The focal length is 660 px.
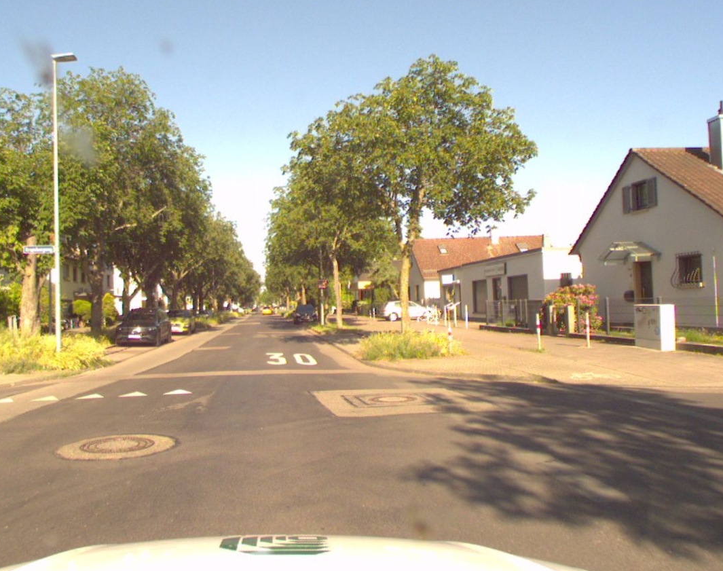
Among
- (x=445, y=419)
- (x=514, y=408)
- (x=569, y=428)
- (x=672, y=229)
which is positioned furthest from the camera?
(x=672, y=229)

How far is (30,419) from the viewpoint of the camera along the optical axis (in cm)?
845

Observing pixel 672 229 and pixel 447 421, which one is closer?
pixel 447 421

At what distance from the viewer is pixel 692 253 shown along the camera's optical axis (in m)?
21.0

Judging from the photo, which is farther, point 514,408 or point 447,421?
point 514,408

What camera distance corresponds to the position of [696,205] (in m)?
20.8

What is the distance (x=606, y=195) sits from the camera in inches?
996

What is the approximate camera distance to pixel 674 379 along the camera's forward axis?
1257cm

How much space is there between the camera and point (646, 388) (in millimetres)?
11415

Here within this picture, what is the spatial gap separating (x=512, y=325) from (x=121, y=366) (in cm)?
1850

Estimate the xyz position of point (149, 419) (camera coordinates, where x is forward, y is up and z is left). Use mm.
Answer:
(8282, -1734, 2803)

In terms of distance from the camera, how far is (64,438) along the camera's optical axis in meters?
7.16

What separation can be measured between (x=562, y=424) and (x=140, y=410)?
5.58 meters

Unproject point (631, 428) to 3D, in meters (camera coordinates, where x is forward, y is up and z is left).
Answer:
(7.74, -1.54, -2.87)

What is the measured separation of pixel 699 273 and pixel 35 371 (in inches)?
728

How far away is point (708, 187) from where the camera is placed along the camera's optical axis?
817 inches

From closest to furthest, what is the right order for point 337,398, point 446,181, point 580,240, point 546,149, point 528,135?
point 337,398 → point 546,149 → point 528,135 → point 446,181 → point 580,240

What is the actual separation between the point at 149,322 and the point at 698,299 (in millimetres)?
20111

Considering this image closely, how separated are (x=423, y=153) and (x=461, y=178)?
2250mm

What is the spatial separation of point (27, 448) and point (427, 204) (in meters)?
16.5

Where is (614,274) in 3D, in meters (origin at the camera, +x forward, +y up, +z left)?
(25.38, 0.38, -8.82)

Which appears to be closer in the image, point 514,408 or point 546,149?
point 514,408

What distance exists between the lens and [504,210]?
19.4m
